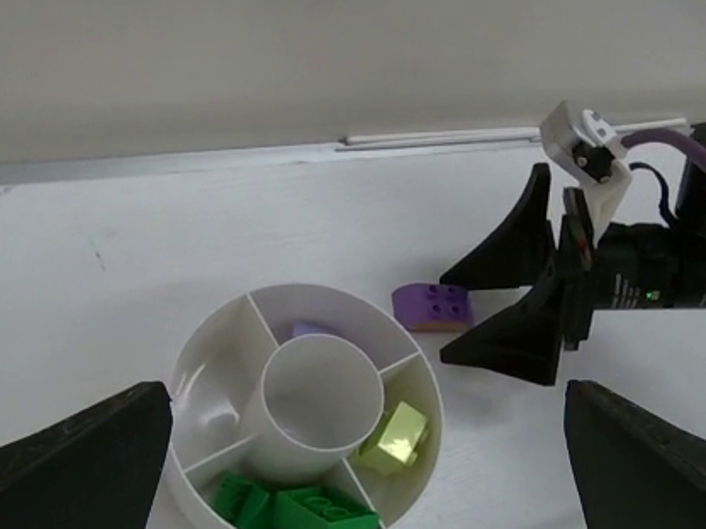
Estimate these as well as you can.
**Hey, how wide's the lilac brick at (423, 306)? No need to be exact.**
Approx. 4 cm.

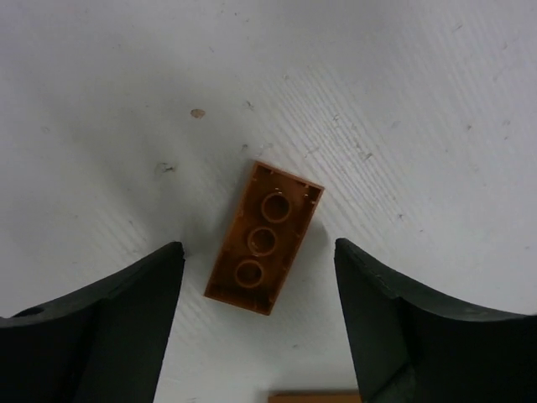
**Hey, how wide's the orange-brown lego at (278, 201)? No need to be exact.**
Approx. 3 cm.

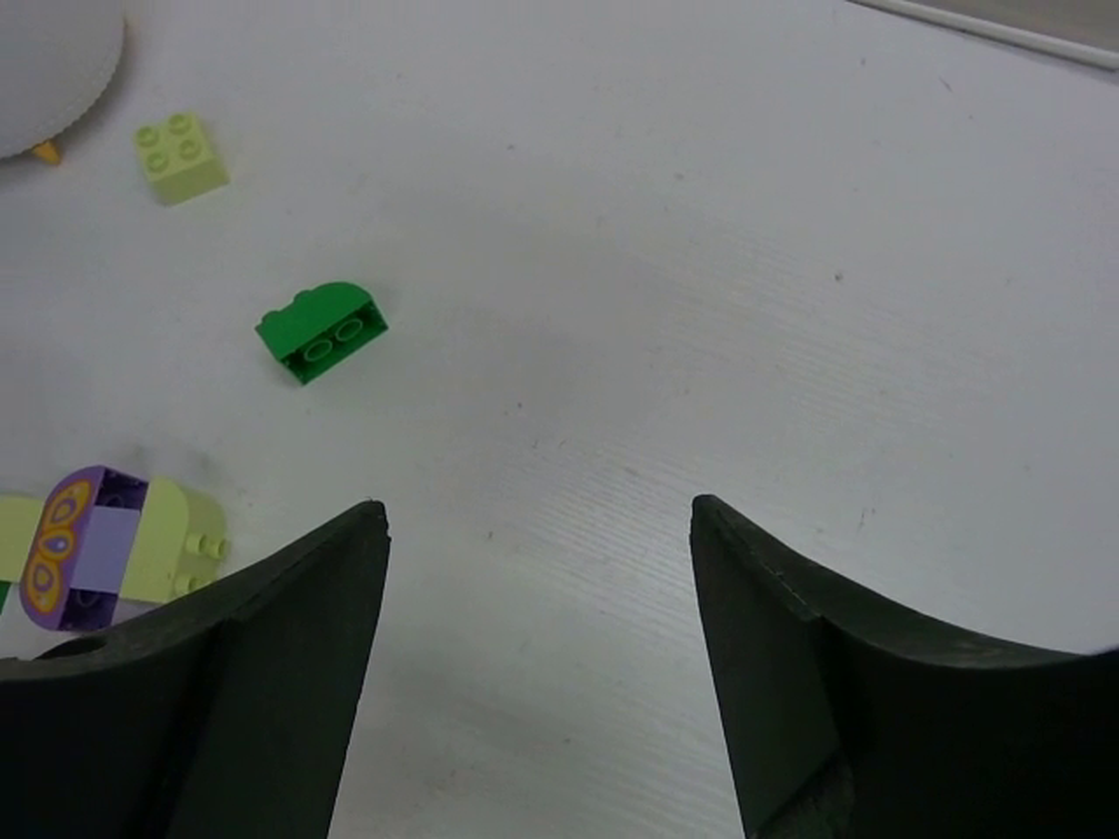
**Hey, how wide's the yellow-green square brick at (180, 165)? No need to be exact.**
Approx. 3 cm.

